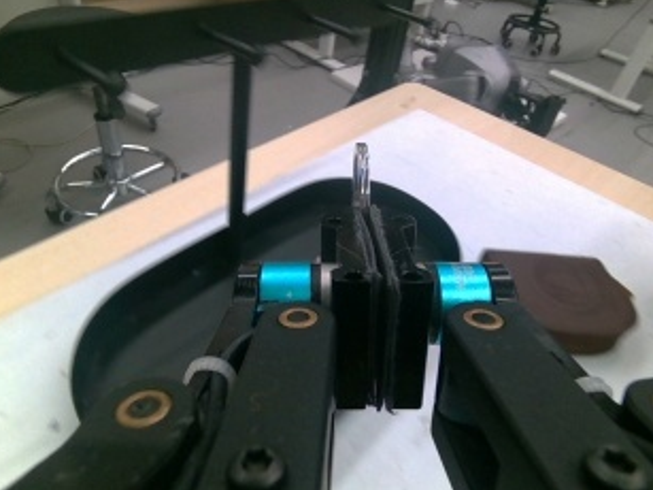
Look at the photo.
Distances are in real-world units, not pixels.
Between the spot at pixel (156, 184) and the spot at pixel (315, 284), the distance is 54.9 in.
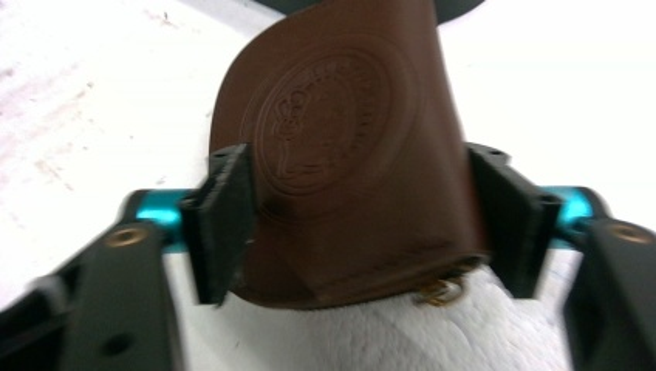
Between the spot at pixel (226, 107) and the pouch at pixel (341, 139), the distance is 2.0 in.
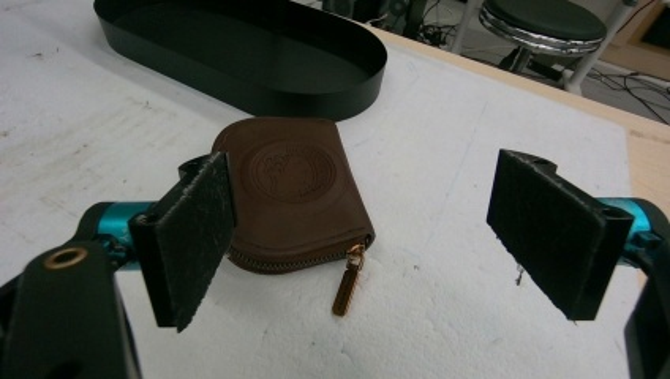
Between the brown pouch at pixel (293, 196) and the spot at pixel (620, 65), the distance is 92.2 in.
